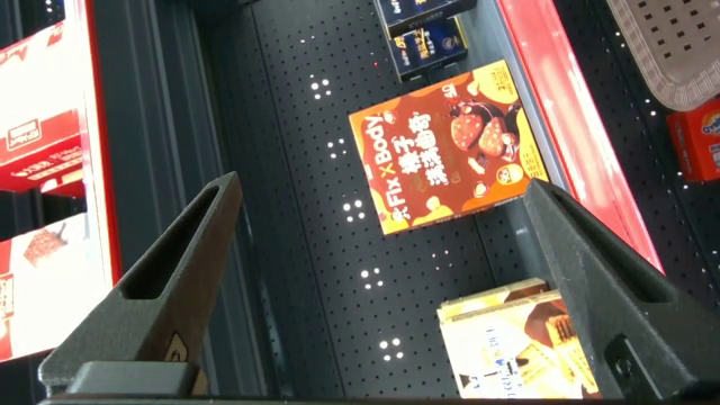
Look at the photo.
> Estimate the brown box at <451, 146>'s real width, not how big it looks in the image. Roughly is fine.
17 centimeters
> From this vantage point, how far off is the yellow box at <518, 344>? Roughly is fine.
35 centimeters
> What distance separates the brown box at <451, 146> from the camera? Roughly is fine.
37 centimeters
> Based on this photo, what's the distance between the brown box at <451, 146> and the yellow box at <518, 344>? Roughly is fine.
20 centimeters
